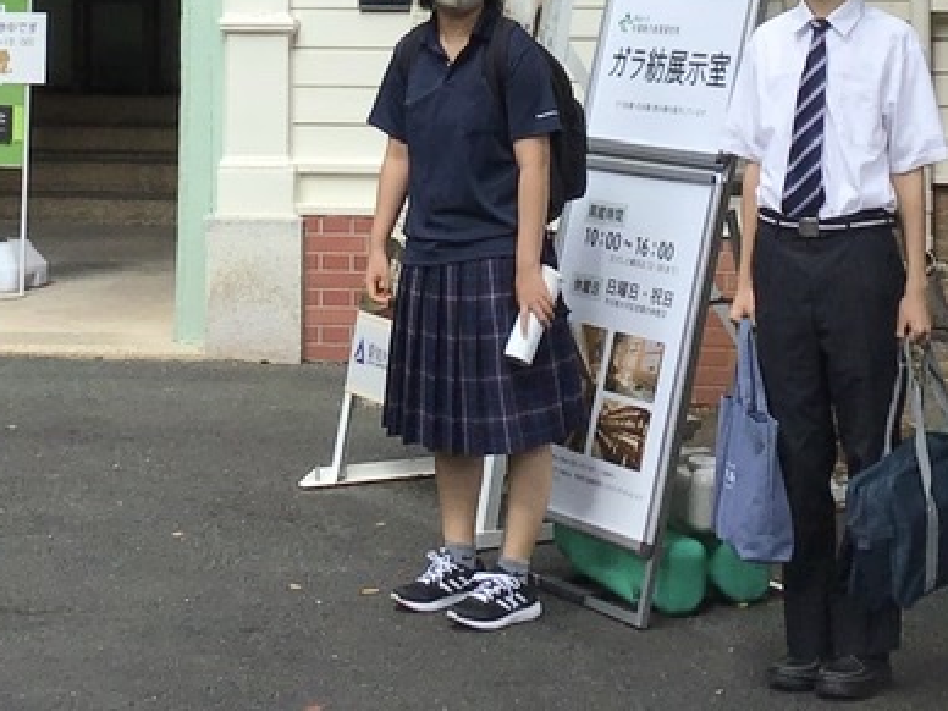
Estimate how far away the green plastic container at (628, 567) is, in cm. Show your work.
Opposite edges: (556, 546), (707, 554)
Real size ≈ 39.7 cm
Size in pixels = √((707 - 556)² + (554 - 546)²) = 151 px
Focal length ≈ 2020 px
Depth = focal length · real size / size in pixels = 2020 · 39.7 / 151 = 531.1 cm
